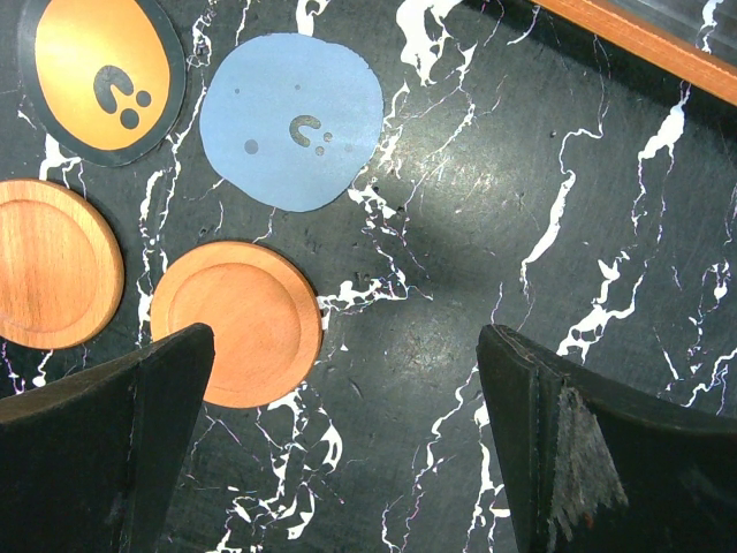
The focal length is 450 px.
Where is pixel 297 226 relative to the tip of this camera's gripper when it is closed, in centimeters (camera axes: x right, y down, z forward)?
(-2.8, -4.4, 8.1)

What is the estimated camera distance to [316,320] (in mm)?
232

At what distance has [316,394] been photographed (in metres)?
0.247

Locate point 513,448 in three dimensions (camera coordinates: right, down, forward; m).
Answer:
(0.037, 0.043, 0.116)

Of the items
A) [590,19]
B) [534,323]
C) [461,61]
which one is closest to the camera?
[590,19]

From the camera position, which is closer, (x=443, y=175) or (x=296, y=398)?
(x=443, y=175)

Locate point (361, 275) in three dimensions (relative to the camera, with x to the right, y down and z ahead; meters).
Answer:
(-0.004, -0.002, 0.234)

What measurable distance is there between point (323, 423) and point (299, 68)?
0.602ft

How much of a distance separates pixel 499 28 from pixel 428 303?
13.5 centimetres

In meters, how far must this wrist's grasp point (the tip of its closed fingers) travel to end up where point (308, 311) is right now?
0.085

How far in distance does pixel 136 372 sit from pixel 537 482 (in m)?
0.092

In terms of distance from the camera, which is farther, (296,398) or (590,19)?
(296,398)

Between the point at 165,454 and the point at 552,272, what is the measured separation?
0.191 metres

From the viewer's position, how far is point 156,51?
0.708 ft

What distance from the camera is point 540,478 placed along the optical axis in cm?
9.9

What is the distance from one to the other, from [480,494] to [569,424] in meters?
0.196

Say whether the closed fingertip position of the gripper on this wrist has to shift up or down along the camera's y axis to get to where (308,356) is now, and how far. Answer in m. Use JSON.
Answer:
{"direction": "down", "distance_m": 0.023}

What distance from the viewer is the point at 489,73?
21.2 centimetres

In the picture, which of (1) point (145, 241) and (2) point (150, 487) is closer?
(2) point (150, 487)

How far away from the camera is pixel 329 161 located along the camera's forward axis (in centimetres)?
22.2

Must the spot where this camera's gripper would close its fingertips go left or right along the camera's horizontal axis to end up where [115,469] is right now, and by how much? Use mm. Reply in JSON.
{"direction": "left", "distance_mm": 42}

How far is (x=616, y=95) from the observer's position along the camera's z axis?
0.211m

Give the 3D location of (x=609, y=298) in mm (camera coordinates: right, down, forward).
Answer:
(123, 9, 230)

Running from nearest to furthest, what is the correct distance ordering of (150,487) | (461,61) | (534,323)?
(150,487) → (461,61) → (534,323)

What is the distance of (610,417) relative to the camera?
7.2cm

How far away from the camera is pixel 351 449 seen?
0.253 metres

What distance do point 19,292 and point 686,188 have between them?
1.128 ft
